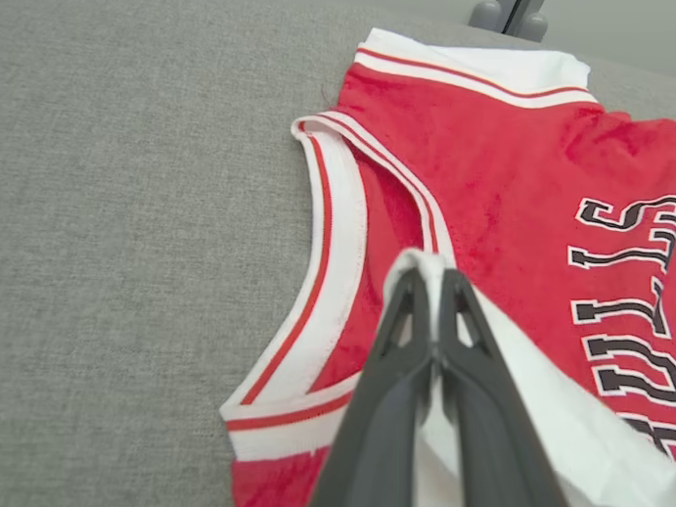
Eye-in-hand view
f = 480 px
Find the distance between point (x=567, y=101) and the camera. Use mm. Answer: Somewhere near 286 mm.
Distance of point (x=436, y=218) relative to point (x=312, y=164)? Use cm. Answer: I get 6.3 cm.
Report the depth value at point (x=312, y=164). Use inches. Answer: It's roughly 9.1 in from the lens.
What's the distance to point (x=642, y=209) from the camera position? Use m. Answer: That's 0.240 m.
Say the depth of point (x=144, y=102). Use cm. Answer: Depth: 25.6 cm.
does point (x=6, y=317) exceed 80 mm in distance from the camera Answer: Yes
